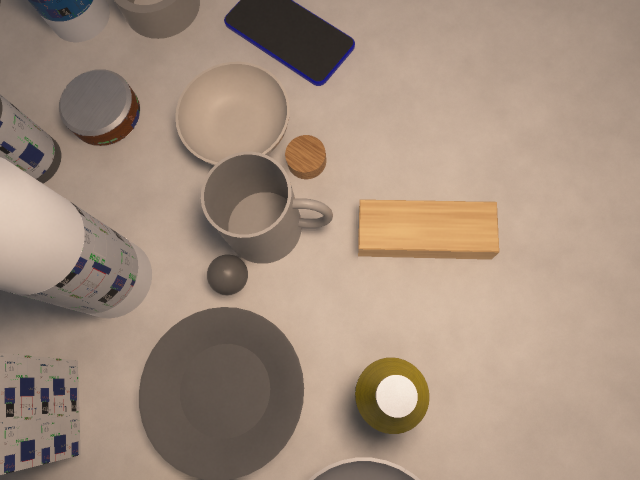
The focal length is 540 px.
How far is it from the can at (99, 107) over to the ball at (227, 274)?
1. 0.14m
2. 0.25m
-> 2
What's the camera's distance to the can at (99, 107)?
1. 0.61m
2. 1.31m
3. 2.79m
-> 1
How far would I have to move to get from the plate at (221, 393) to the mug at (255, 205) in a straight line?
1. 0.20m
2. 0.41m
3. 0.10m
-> 1
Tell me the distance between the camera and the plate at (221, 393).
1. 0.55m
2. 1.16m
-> 1
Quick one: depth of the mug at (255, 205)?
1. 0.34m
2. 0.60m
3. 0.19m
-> 2
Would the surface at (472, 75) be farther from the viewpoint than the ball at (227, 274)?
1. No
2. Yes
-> 2
